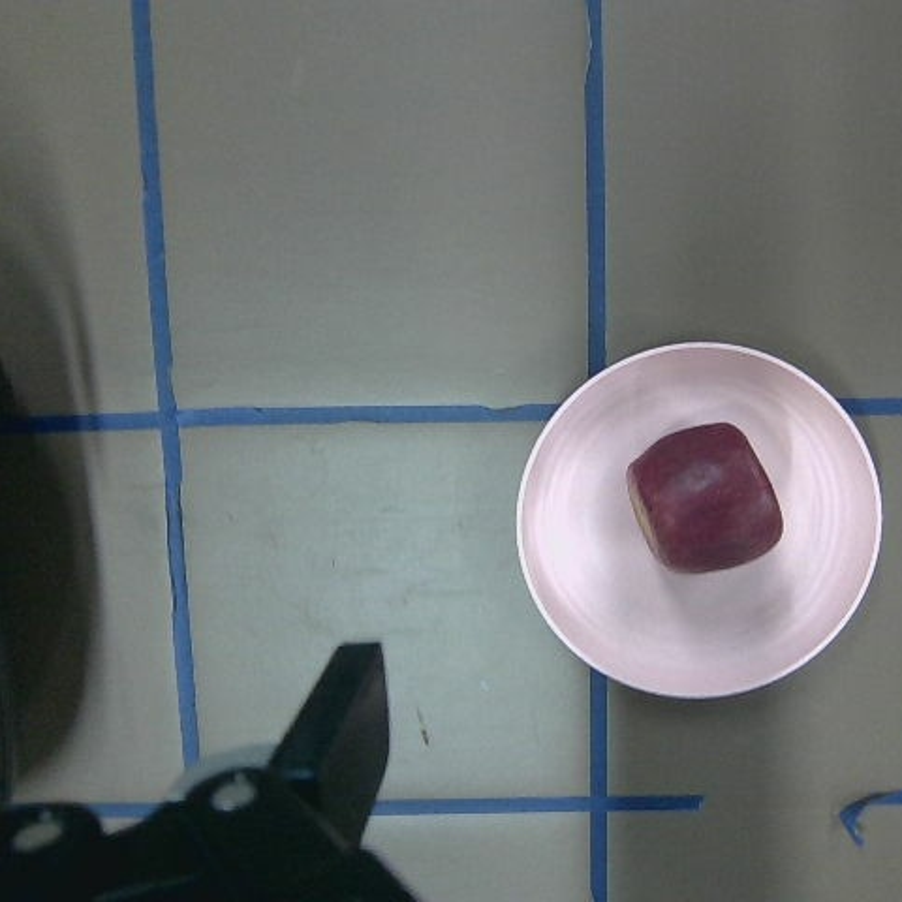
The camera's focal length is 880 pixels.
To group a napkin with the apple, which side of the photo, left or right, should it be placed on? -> right
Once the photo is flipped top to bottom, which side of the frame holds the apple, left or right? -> right
